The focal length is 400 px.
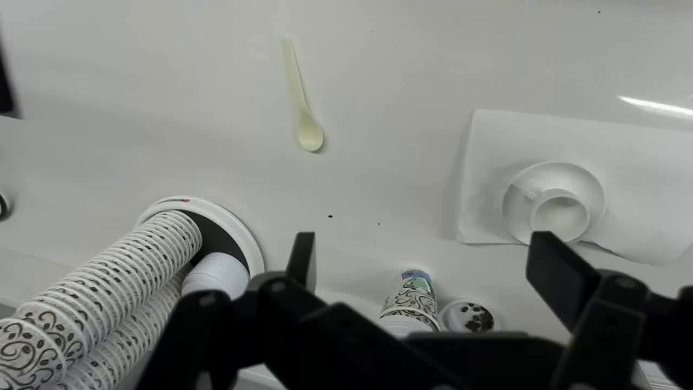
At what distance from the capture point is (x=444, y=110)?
1.615 ft

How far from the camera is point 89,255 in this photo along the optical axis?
0.753 metres

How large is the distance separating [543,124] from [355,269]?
1.091 ft

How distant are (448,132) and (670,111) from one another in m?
0.238

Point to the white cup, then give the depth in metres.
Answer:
[561, 219], 0.474 metres

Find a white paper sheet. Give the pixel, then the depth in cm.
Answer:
(649, 168), 46.3 cm

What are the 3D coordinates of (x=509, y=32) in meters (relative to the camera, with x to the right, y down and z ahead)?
(0.179, -0.184, 0.443)

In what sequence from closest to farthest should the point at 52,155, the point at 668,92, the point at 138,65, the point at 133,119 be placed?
the point at 668,92
the point at 138,65
the point at 133,119
the point at 52,155

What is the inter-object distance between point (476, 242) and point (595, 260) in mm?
156

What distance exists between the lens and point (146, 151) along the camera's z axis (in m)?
0.621

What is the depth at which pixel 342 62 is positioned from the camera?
496 mm

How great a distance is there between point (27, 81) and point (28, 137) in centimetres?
9.9

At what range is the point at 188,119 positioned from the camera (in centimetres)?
58.0

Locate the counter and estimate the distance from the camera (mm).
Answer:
(379, 163), 539 mm

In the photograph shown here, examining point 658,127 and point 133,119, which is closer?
point 658,127

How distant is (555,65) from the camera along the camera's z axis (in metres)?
0.445

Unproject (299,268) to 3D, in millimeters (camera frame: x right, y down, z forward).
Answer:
(-16, 23, 128)

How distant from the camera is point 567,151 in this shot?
47.7 centimetres

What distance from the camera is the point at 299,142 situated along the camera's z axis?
55.3 cm

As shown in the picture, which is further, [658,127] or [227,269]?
[227,269]
